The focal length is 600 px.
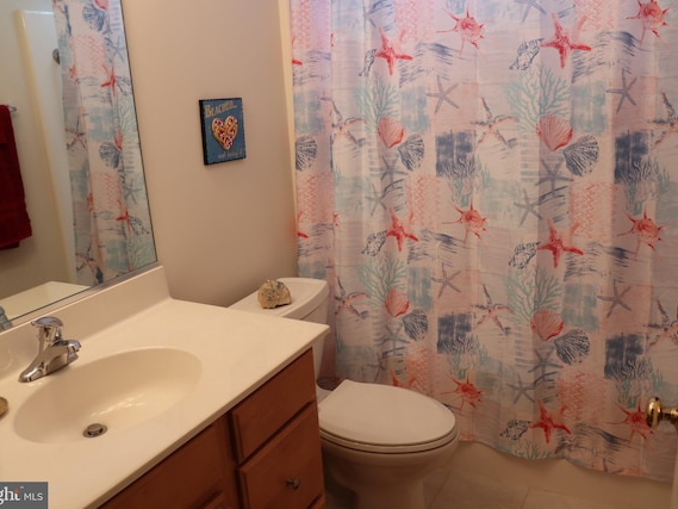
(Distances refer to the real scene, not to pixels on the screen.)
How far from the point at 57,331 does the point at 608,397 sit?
5.43 ft

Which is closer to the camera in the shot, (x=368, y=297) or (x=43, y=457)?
(x=43, y=457)

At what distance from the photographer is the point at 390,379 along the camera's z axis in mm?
2293

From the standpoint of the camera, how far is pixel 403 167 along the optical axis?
2054 millimetres

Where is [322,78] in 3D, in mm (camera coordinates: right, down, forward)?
(-59, -631, 2142)

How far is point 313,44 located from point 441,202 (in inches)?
28.2

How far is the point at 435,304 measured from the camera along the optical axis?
2119 mm

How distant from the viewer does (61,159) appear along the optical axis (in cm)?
146

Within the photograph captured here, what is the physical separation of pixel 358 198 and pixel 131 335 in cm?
96

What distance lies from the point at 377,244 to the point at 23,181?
1167mm

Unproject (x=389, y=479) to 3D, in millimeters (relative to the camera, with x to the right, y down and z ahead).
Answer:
(152, 684, 1814)

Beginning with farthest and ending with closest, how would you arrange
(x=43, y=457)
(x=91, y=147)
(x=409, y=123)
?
(x=409, y=123)
(x=91, y=147)
(x=43, y=457)

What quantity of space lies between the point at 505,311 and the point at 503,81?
75 centimetres

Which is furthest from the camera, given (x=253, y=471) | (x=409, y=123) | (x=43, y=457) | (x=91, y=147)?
(x=409, y=123)

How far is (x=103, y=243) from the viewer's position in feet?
5.24

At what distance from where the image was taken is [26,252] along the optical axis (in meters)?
1.40

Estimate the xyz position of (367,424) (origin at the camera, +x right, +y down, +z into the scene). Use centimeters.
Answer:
(9, 52, 182)

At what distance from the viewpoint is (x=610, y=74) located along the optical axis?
170cm

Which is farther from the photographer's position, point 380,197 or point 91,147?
point 380,197

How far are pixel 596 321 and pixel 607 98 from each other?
0.69 meters

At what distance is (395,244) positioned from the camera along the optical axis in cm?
214

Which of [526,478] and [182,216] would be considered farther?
[526,478]

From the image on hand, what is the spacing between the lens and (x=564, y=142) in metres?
1.80
